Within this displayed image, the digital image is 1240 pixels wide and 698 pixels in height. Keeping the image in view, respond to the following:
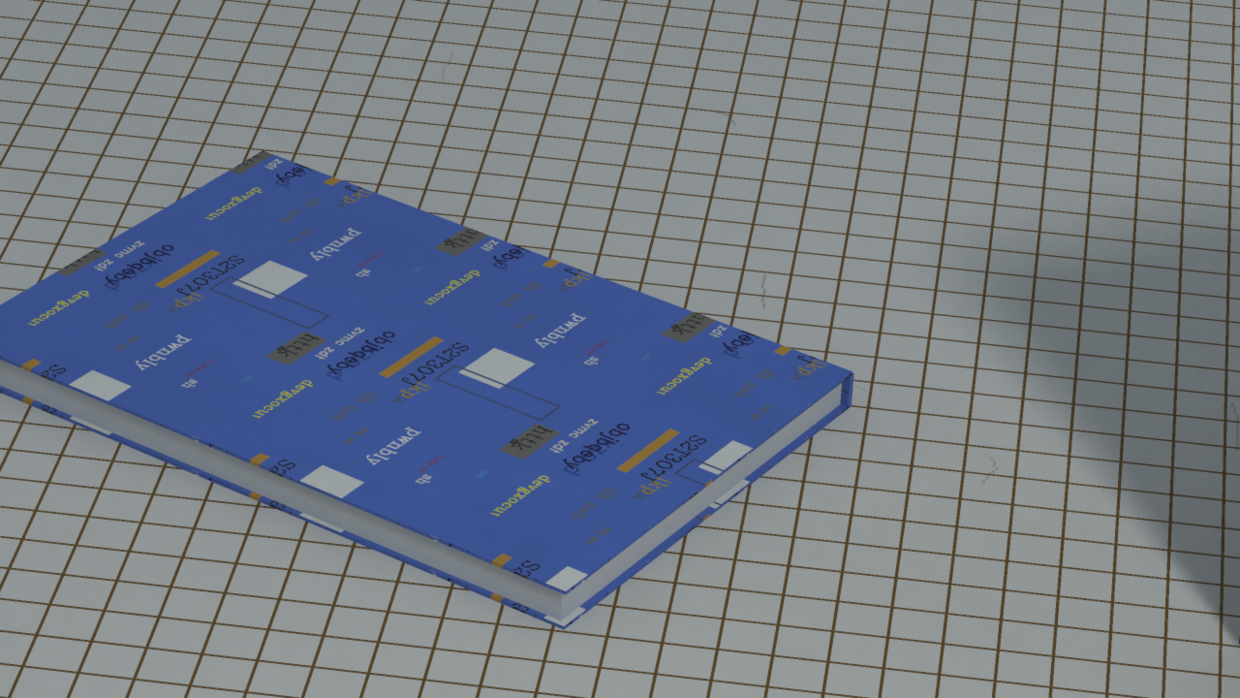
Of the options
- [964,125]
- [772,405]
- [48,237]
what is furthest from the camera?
[964,125]

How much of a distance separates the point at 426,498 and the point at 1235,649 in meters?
0.201

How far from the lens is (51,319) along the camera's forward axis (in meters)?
1.163

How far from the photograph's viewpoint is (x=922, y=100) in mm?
1323

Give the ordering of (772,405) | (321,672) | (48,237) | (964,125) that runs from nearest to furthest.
(321,672), (772,405), (48,237), (964,125)

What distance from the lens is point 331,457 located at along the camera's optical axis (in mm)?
1111

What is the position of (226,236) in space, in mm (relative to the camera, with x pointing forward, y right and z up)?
(1207, -107, 31)

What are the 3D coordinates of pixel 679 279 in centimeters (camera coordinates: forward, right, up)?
(122.1, 1.6, 1.9)

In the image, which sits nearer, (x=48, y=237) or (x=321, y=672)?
(x=321, y=672)

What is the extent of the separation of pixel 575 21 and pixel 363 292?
200mm

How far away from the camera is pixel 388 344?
1161mm

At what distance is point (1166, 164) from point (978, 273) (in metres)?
0.093

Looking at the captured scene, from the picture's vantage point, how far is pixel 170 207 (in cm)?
121.9

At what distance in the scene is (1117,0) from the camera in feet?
4.557

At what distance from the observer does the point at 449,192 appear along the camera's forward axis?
1258mm

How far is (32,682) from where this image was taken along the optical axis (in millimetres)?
1040

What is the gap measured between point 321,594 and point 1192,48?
407mm

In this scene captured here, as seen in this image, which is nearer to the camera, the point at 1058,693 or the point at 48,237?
the point at 1058,693

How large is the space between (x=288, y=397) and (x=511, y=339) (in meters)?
0.066

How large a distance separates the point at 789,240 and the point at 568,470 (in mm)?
157

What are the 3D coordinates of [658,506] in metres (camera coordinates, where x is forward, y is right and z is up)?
(1.099, 0.009, -0.039)

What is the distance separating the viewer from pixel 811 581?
3.588 feet

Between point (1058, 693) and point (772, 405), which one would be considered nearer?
point (1058, 693)
